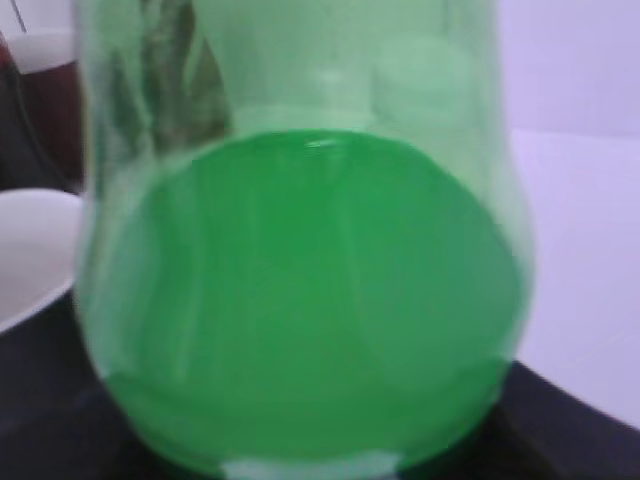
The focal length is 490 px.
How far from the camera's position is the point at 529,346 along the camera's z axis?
0.705 feet

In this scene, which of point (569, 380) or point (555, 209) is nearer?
point (569, 380)

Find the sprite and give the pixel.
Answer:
(301, 260)

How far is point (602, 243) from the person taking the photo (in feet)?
0.847

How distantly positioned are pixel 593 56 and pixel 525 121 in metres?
0.057

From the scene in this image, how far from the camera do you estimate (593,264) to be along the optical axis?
9.74 inches

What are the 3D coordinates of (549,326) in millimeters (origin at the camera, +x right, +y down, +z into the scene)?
(102, 47, 222)

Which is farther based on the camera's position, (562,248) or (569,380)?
(562,248)

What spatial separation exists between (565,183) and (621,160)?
0.046 metres

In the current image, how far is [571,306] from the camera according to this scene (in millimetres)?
229

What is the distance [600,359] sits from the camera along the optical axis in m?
0.208

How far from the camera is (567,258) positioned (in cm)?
25.2

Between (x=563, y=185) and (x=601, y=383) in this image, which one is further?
(x=563, y=185)

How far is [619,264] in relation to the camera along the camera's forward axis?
0.247m

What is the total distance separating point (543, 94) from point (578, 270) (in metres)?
0.147

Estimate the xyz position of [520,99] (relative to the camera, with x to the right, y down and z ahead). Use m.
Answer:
(0.139, -0.086, 0.346)

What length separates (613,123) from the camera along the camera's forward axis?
329 millimetres

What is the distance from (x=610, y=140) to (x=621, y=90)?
32mm
